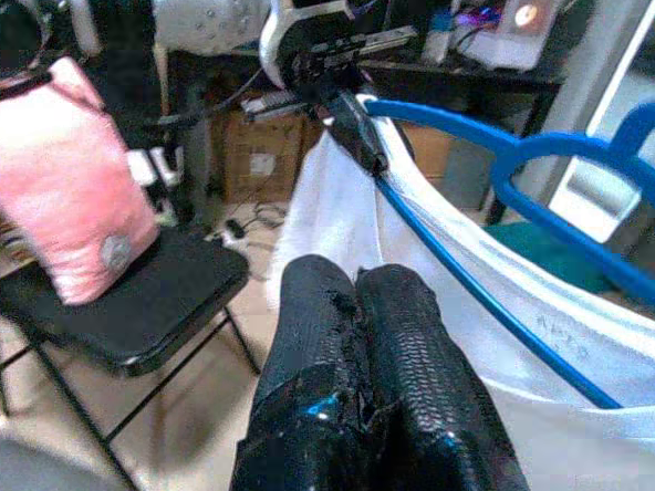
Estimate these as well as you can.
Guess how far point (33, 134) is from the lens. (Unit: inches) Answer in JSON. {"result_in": 27.3}
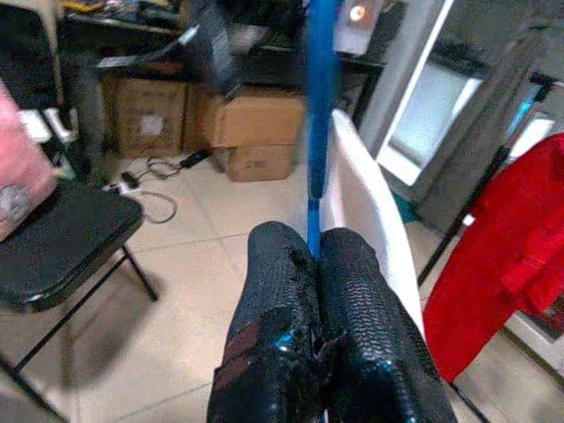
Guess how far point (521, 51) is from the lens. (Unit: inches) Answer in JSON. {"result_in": 51.4}
